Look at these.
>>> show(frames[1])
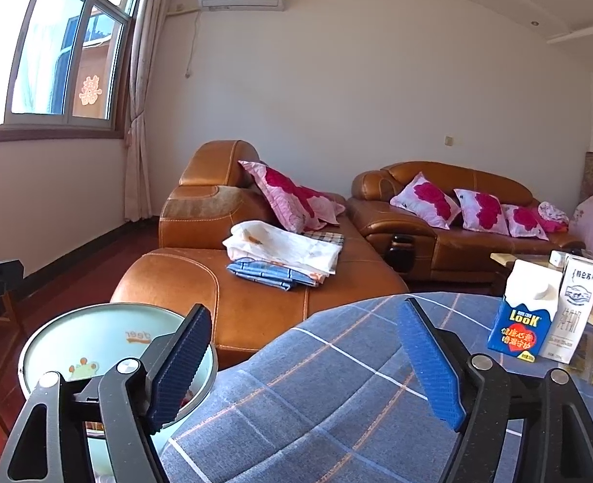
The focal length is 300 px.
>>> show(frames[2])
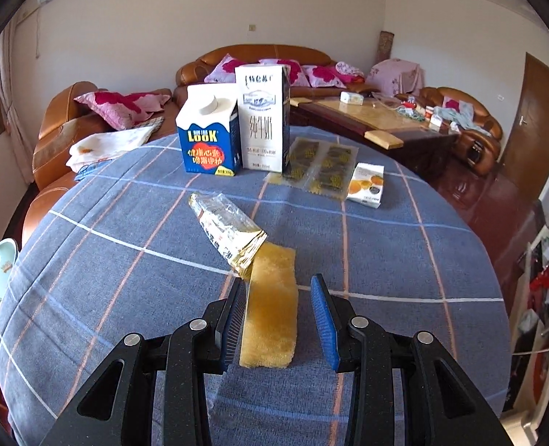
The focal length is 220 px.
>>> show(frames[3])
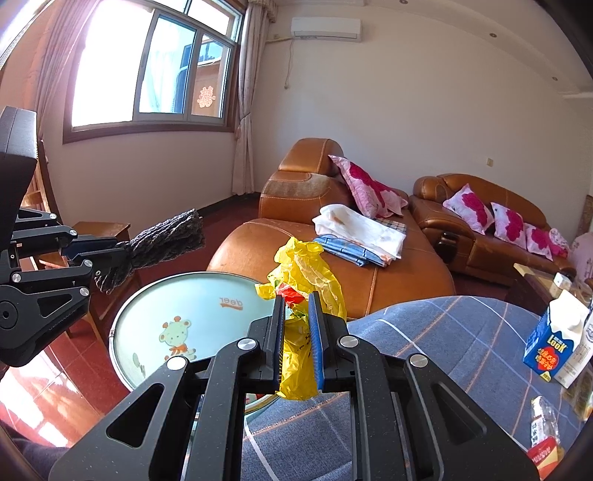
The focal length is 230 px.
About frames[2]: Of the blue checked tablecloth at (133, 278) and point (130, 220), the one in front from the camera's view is the blue checked tablecloth at (133, 278).
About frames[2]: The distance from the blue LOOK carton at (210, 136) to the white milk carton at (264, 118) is 7 centimetres.
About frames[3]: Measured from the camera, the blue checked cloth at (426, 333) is 22 centimetres away.
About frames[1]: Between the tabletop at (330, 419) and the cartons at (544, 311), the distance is 27 centimetres.
